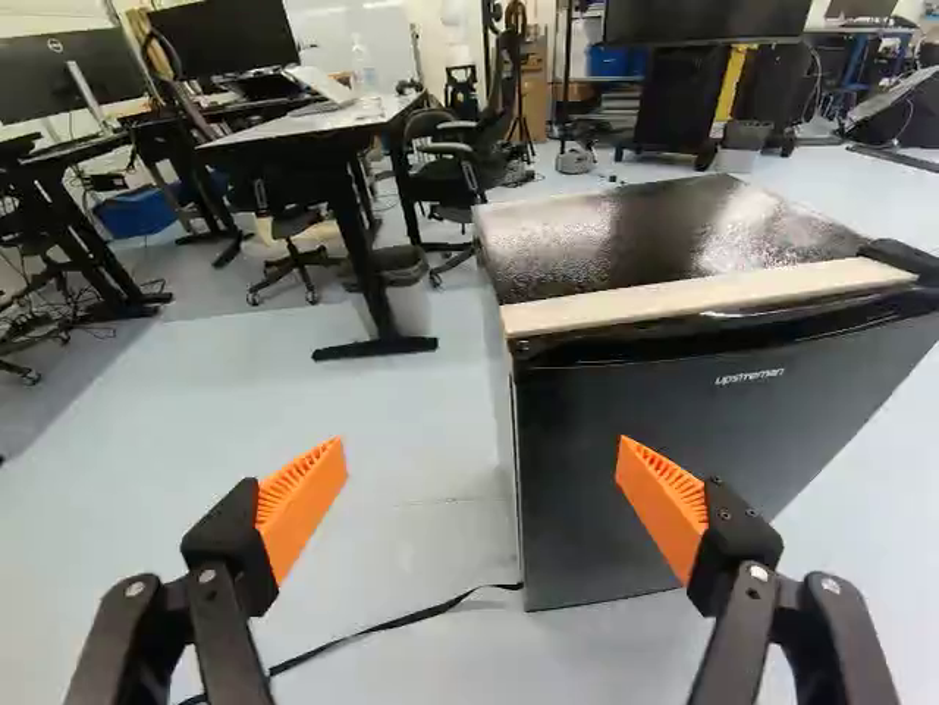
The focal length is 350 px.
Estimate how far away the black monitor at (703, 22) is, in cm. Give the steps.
Physical size ≈ 155.3 cm
Opposite edges: (605, 22), (804, 22)
Apparent size = 804 - 605 = 199 px
Depth = focal length * physical size / apparent size = 350 * 155.3 / 199 = 273.1 cm
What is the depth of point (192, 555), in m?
0.101
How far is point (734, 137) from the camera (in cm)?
311.4
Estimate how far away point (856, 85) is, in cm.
380.9
